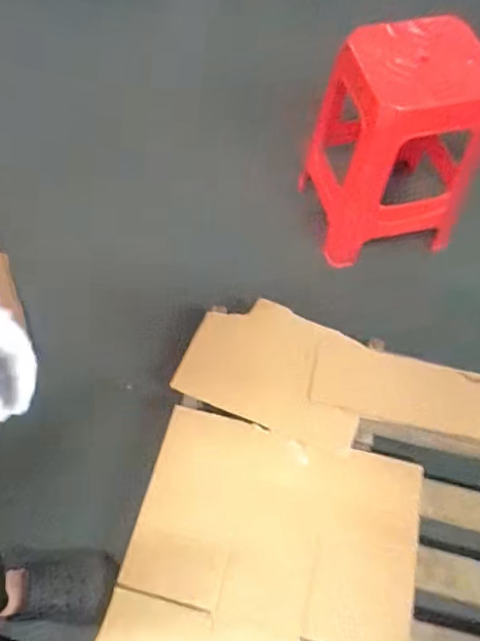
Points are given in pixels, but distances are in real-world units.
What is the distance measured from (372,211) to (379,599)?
3.021 ft

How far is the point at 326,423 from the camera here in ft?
3.438

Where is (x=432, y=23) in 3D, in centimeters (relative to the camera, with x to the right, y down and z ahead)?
(45.6, -70.3, 119.2)

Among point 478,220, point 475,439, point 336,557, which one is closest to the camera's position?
point 336,557

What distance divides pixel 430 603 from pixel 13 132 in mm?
1885

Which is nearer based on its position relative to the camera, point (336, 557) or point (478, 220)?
point (336, 557)

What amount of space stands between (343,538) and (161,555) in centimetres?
36.5

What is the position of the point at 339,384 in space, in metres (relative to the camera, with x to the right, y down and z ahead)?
(0.229, 0.149, 1.100)

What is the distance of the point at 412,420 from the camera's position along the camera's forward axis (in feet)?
3.511

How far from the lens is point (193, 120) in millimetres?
1793

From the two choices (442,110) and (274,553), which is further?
(442,110)

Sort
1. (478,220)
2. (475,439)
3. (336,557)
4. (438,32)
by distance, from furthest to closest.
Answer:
(478,220) > (438,32) > (475,439) > (336,557)

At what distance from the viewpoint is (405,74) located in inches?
47.81

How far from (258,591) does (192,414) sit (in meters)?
0.379

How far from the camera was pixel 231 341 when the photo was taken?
1.168 metres

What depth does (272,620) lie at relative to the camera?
87.3 cm

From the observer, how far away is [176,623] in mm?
873

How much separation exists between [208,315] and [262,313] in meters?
0.135

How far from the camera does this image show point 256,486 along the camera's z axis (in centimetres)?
100.7

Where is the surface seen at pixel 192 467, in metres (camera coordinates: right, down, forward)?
(-0.104, 0.321, 1.022)

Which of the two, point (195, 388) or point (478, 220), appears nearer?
point (195, 388)

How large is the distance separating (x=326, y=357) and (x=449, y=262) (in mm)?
598

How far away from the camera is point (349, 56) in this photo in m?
1.277
